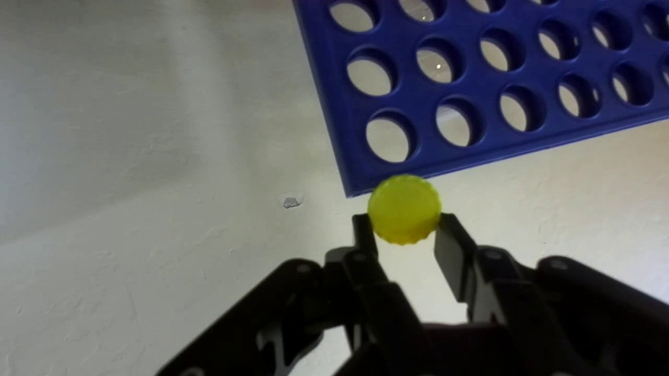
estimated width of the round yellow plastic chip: 0.03 m
